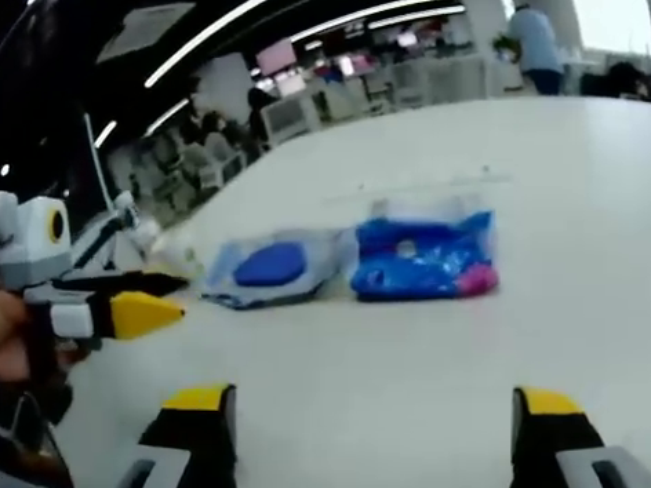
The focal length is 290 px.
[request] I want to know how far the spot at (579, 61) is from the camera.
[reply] 160 cm
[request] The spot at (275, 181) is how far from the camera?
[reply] 69 cm
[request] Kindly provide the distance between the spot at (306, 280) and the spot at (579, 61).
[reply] 335 cm
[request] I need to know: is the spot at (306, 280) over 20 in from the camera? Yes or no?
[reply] no
